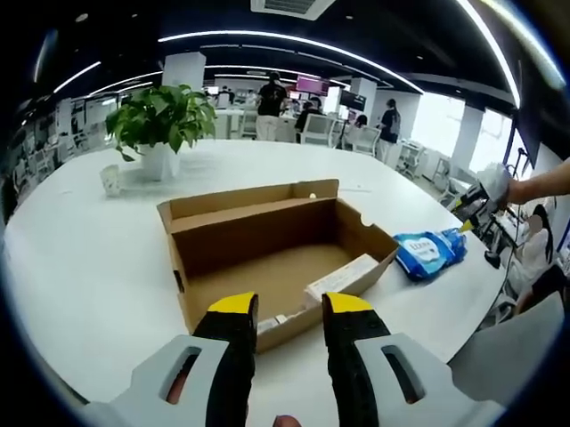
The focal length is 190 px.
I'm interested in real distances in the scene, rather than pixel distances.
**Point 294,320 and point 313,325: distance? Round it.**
7 centimetres.

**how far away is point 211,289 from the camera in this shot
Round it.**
24 centimetres.

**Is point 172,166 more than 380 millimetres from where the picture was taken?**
Yes.

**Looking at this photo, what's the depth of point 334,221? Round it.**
36 centimetres.

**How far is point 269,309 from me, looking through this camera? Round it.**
23 centimetres.

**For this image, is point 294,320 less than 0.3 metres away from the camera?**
Yes.

